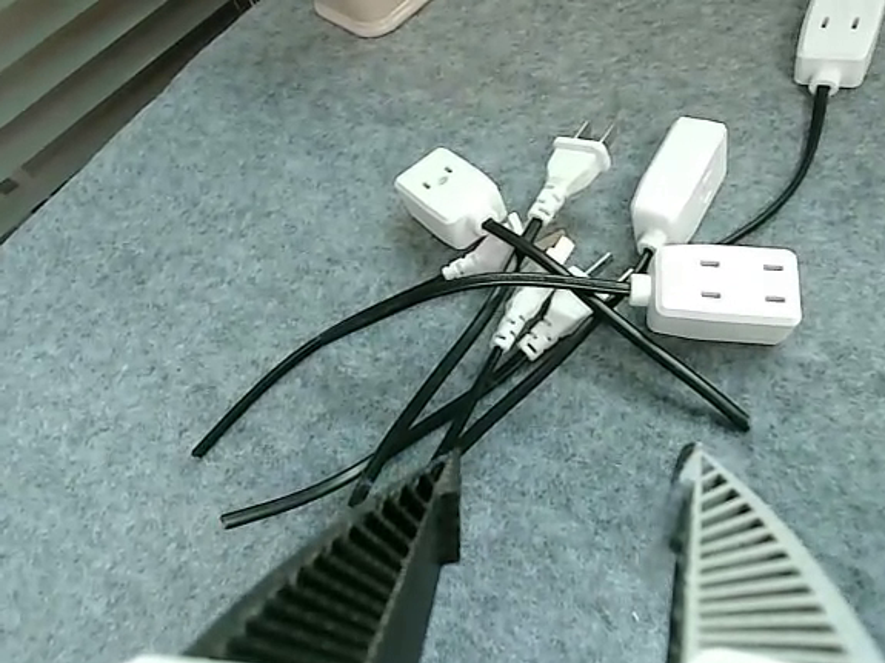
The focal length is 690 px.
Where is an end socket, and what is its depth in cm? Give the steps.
Pixel: (839, 31)
Edge pixels: (799, 32), (871, 53)
Size in pixels = √((871 − 799)² + (53 − 32)²) = 75 px
Actual size ≈ 3.4 cm
Depth = focal length × actual size ÷ size in pixels = 690 × 3.4 ÷ 75 = 31.3 cm
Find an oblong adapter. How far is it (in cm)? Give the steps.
Pixel: (677, 168)
Edge pixels: (649, 169), (709, 202)
Size in pixels = √((709 − 649)² + (202 − 169)²) = 68 px
Actual size ≈ 3.0 cm
Depth = focal length × actual size ÷ size in pixels = 690 × 3.0 ÷ 68 = 30.4 cm
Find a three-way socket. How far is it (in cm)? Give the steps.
Pixel: (722, 294)
Edge pixels: (632, 288), (799, 297)
Size in pixels = √((799 − 632)² + (297 − 288)²) = 167 px
Actual size ≈ 5.7 cm
Depth = focal length × actual size ÷ size in pixels = 690 × 5.7 ÷ 167 = 23.6 cm
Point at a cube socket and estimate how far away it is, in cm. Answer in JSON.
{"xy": [448, 191], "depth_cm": 29.8}
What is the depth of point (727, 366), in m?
0.26
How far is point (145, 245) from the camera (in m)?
0.37
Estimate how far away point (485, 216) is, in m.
0.29
